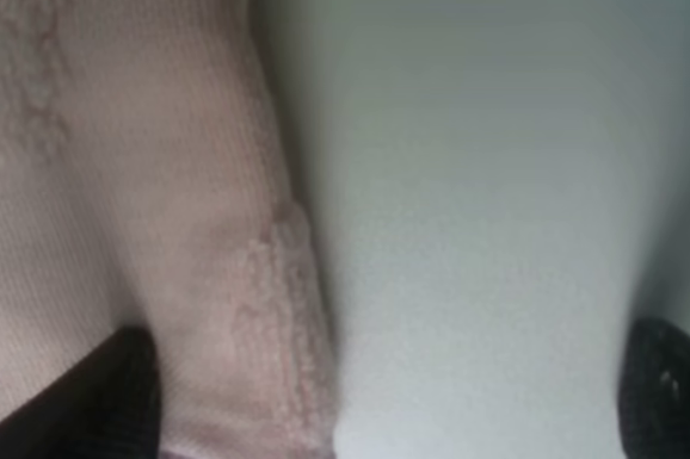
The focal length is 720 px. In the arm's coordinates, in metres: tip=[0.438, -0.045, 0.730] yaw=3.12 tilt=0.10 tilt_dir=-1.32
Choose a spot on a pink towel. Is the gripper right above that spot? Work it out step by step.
Pink towel: pixel (131, 199)
Spot straight below the gripper: (380, 353)
Error right in the picture ~ -0.037 m
Error up in the picture ~ 0.030 m
Picture right, in the arm's axes = (cos(yaw), sin(yaw)) = (cos(3.12), sin(3.12)) = (-1.000, 0.022)
Picture up, in the arm's axes = (-sin(yaw), cos(yaw)) = (-0.022, -1.000)
Move = error right * picture right + error up * picture up = -0.037 * (-1.000, 0.022) + 0.030 * (-0.022, -1.000) = (0.036, -0.031) m
Target = tip + move = (0.438, -0.045) + (0.036, -0.031) = (0.474, -0.076) m
Length of the move = sqrt(0.036**2 + (-0.031)**2) = 0.048 m
Lined up (within 0.02 m)? 0.048 >= 0.02, so no
